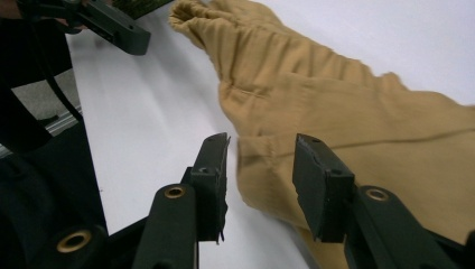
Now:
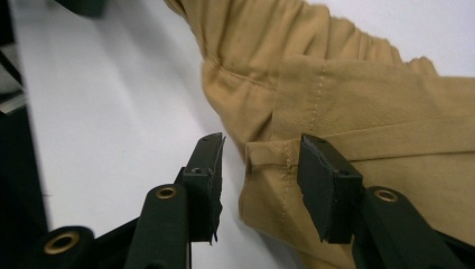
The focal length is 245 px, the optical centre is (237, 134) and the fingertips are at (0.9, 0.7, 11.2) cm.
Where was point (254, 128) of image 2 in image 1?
[258, 131]
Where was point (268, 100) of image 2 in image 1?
[268, 108]
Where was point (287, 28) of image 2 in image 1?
[280, 55]
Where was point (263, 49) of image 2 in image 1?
[263, 71]
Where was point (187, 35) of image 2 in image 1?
[207, 63]
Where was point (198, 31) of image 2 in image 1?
[215, 61]
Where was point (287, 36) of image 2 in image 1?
[280, 61]
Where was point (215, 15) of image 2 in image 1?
[227, 48]
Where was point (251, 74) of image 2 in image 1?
[255, 90]
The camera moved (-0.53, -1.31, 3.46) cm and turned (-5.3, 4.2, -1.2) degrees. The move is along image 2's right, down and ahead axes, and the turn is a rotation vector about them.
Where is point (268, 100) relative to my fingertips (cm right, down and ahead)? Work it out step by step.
Same point in image 1: (268, 108)
Lens distortion: small
Without the rotation = (268, 108) rotated by (5.3, -4.2, 1.2) degrees = (251, 86)
Parallax in x = 251 − 268 = -17 px
Pixels from centre = 251 − 237 = 14 px
Depth = (focal length × move right − pixels from centre × move ahead) / parallax = (245 × (-0.53) − 14 × 3.46) / (-17) = (-129.85 − 48.44) / (-17) = -178.29 / (-17) = 10.5 cm
Right of the camera = (x − centre x) × depth / focal length = (268 − 237) × 10.5 / 245 = 1.3 cm
Down from the camera = (y − centre y) × depth / focal length = (100 − 134) × 10.5 / 245 = -1.5 cm
From the fingertips = (right, down, depth) − fingertips = (1.3, -1.5, 10.5) − (0.9, 0.7, 11.2) = (0.4, -2.2, -0.7) cm
Between the fingers? no
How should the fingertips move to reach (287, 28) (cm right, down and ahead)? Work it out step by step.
Same point in image 1: (280, 55)
Lens distortion: small
Without the rotation = (280, 55) rotated by (5.3, -4.2, 1.2) degrees = (265, 31)
Parallax in x = 265 − 287 = -22 px
Pixels from centre = 265 − 237 = 28 px
Depth = (focal length × move right − pixels from centre × move ahead) / parallax = (245 × (-0.53) − 28 × 3.46) / (-22) = (-129.85 − 96.88) / (-22) = -226.73 / (-22) = 10.3 cm
Right of the camera = (x − centre x) × depth / focal length = (287 − 237) × 10.3 / 245 = 2.1 cm
Down from the camera = (y − centre y) × depth / focal length = (28 − 134) × 10.3 / 245 = -4.5 cm
From the fingertips = (right, down, depth) − fingertips = (2.1, -4.5, 10.3) − (0.9, 0.7, 11.2) = (1.2, -5.2, -0.9) cm
Between the fingers? no
